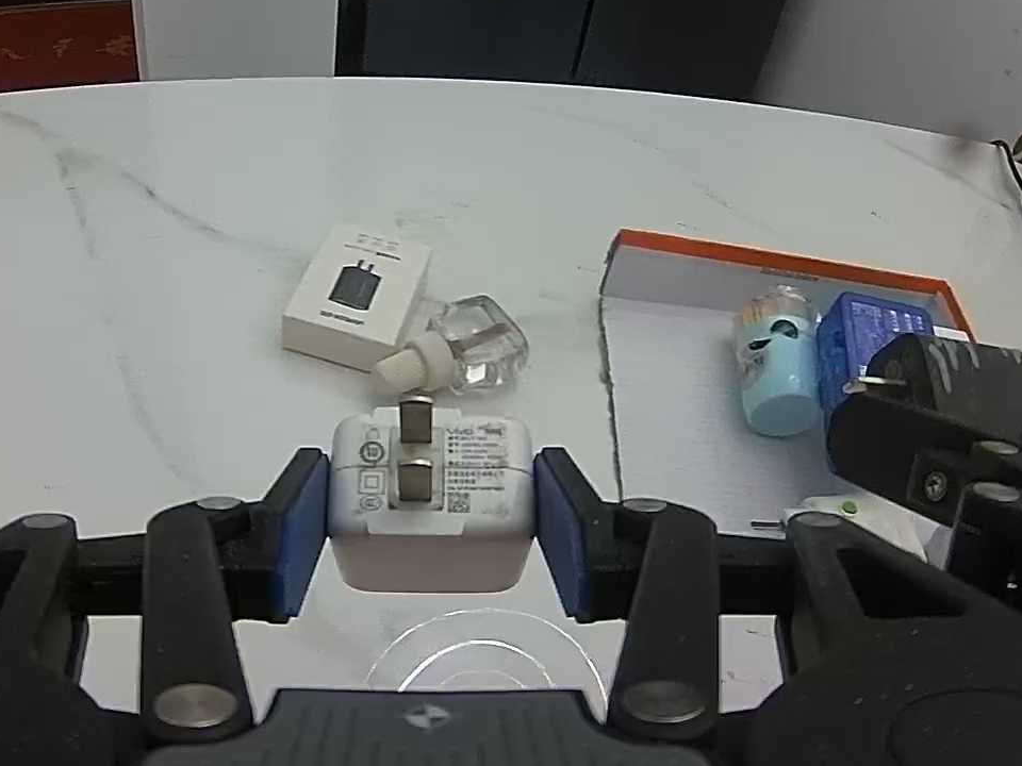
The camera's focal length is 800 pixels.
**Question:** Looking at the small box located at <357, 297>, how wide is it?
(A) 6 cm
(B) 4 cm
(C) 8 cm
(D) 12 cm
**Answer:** A

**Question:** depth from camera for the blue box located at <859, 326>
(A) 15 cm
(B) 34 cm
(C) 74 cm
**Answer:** B

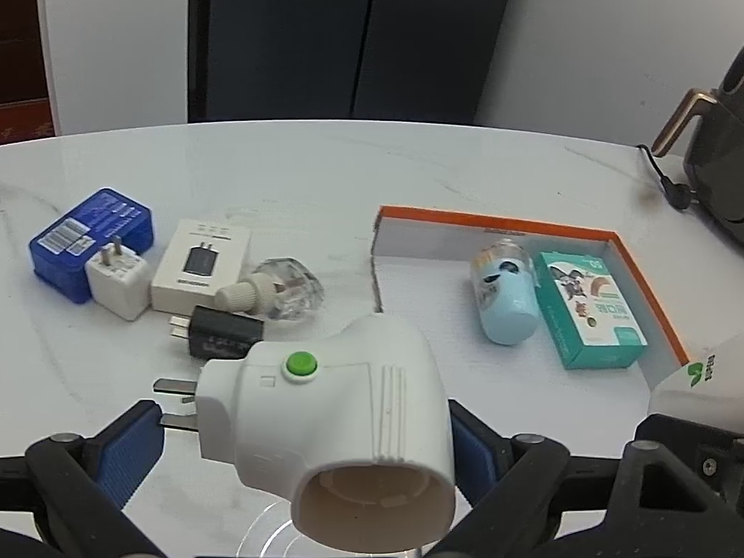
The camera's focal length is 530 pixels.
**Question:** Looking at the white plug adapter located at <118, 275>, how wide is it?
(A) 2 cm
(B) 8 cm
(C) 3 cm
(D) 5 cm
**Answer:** D

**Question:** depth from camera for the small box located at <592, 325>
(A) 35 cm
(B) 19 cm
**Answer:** A

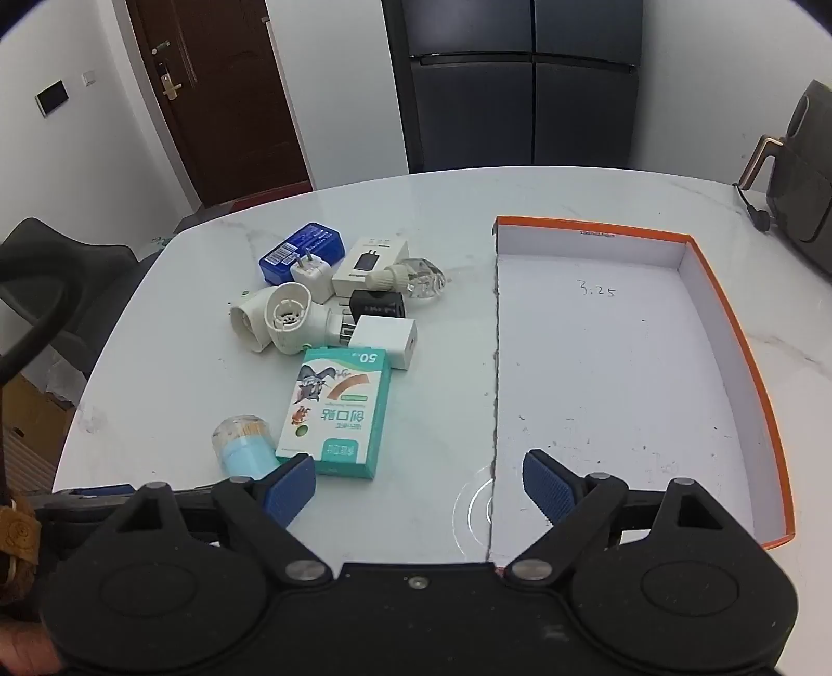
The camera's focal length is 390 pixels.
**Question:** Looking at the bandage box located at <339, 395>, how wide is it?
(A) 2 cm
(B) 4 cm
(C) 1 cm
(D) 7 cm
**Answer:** D

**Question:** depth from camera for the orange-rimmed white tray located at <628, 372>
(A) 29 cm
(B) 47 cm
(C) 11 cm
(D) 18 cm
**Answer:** A

